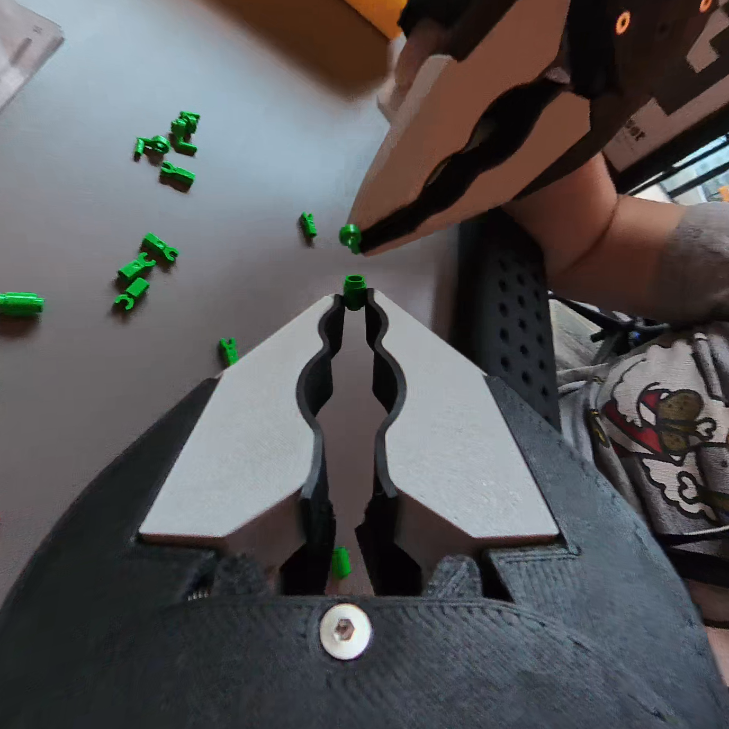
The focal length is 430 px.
1. When you look at this picture and think about how far things are from the camera, which would you say is nearer, pixel (228, 466) or pixel (609, 469)?
pixel (228, 466)
2. camera to pixel (99, 135) distance pls
(Unit: centimetres) No need to be exact. Number only.
17
3. distance from camera to pixel (155, 264)? (Unit: centimetres) No need to be exact. Number only.
17
4. Camera distance of pixel (155, 9)? (Unit: centimetres) No need to be exact. Number only.
21
5. Pixel (428, 420) or pixel (19, 42): which one is farther away from the camera?
pixel (19, 42)
6. Pixel (609, 469) from pixel (19, 42), distance? (Unit: centimetres) No need to be exact. Number only.
41
7. How far is it from pixel (99, 135) over to pixel (428, 420)? (Unit: centimetres) No need to be exact. Number only.
19
